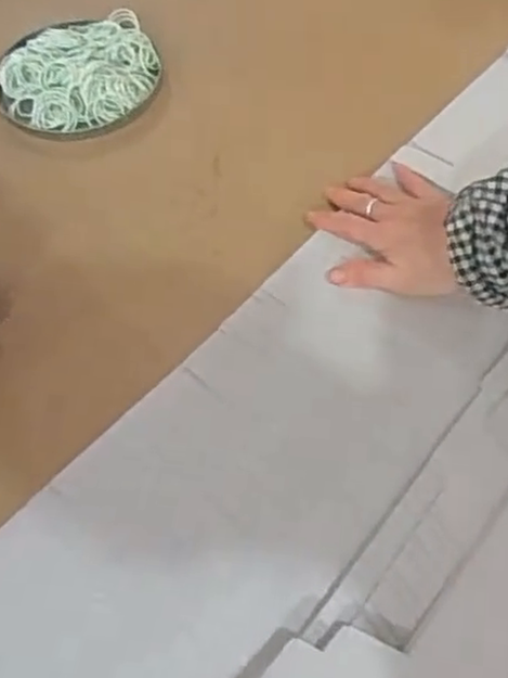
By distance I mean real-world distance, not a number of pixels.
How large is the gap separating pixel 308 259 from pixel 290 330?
0.240 ft

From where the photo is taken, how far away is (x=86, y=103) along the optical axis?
679mm

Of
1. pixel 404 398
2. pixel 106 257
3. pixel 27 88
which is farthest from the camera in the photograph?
pixel 27 88

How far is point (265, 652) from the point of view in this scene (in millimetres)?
455

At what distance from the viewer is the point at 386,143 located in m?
1.118

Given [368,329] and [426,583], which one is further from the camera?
[368,329]

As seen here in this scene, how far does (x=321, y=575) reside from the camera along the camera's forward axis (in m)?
0.469

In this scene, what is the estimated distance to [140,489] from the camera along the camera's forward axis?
1.622 feet

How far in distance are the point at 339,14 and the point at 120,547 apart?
2.759ft

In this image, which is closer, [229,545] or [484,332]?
[229,545]

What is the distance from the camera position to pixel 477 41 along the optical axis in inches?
40.27

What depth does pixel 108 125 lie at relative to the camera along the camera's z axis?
0.676 metres

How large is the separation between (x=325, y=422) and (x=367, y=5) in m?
0.746

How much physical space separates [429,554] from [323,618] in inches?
2.95

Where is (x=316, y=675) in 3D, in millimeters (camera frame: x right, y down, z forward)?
(36, 183, 435)

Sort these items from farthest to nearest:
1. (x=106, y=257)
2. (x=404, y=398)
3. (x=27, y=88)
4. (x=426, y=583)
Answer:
(x=27, y=88) > (x=106, y=257) > (x=404, y=398) > (x=426, y=583)

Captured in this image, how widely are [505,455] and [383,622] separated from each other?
0.133 m

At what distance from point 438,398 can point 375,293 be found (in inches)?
3.80

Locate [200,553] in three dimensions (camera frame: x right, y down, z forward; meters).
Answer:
(-0.032, 0.130, 0.481)

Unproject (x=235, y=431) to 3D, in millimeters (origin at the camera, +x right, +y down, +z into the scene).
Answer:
(-12, 60, 512)

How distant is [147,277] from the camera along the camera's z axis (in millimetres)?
630

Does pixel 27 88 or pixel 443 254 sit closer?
pixel 443 254

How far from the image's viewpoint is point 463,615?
0.449 meters
